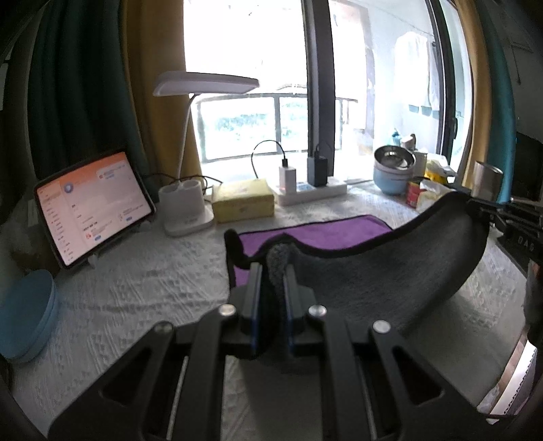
(1) Find the distance between the yellow tissue box at (243,202) and the camera. Reply in plain English.
Solution: Measured from the camera, the yellow tissue box at (243,202) is 39.2 cm away.
(2) How much jaw opening does the yellow tissue box at (243,202) require? Reply in plain English.
Solution: The yellow tissue box at (243,202) has a width of 11.9 cm.
(3) Say which is more distant from the camera: the towel at (380,271) or the lit tablet at (93,204). Reply in plain English.
Solution: From the camera's viewpoint, the farther of the towel at (380,271) and the lit tablet at (93,204) is the lit tablet.
(4) I'd like the distance from the camera to the white desk lamp at (187,210). Reply in plain English.
Solution: The white desk lamp at (187,210) sits 39.9 cm from the camera.
